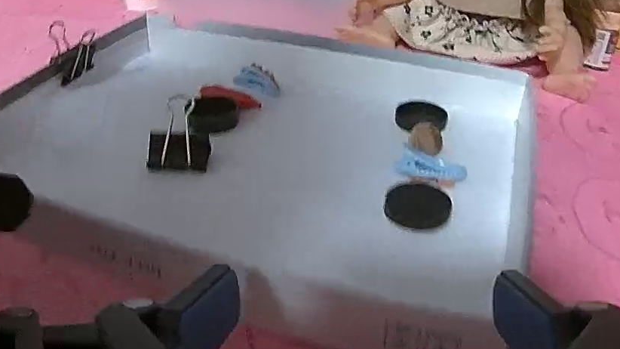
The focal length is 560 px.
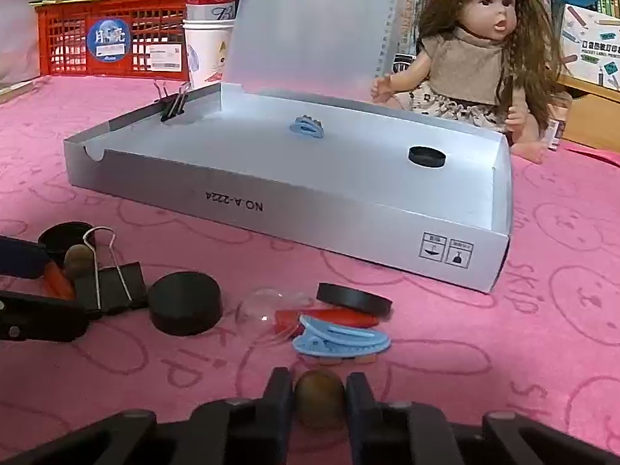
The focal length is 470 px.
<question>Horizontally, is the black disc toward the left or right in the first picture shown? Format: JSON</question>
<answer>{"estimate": "right"}</answer>
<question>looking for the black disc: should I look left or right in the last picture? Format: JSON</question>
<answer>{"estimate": "left"}</answer>
